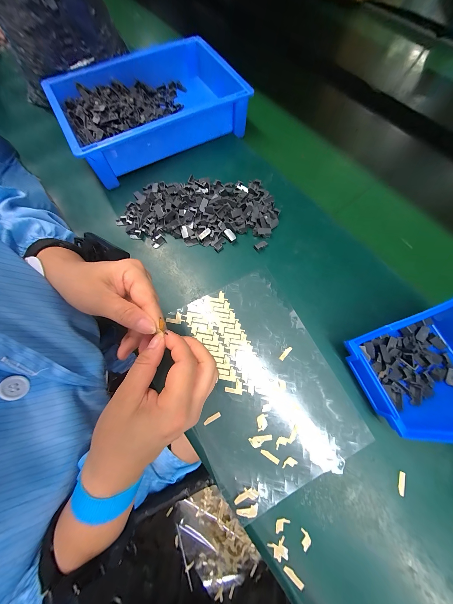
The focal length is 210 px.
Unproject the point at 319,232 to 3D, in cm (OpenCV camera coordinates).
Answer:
(14.5, -10.9, 32.3)

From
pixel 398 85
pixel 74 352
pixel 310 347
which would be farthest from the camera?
pixel 398 85

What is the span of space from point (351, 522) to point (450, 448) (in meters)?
0.138

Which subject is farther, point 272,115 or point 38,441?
point 272,115

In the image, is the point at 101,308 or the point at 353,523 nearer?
the point at 101,308

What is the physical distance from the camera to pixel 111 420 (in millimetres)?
146

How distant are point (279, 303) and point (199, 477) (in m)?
0.330

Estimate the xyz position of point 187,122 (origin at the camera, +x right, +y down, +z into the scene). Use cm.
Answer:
(-6.5, -29.6, 34.0)

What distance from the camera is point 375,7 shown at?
59.3 cm

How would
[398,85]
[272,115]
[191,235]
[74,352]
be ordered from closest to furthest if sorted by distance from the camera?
[74,352]
[191,235]
[272,115]
[398,85]

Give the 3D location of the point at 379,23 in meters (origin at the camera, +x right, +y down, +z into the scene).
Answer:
(0.442, -0.803, 0.595)

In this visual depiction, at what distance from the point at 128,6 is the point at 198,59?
0.443 meters

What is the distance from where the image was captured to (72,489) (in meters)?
0.167

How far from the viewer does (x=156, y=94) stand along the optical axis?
415 mm

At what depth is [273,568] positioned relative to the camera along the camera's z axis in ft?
0.667

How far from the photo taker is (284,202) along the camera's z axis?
0.342m

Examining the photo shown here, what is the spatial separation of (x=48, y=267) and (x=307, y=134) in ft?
1.595

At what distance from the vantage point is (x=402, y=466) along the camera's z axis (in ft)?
0.752

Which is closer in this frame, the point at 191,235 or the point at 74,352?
the point at 74,352

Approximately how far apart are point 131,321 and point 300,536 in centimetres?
27.9

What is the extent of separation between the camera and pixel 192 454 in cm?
34.4

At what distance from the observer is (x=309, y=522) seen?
8.58 inches

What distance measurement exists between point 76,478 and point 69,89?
1.908 feet
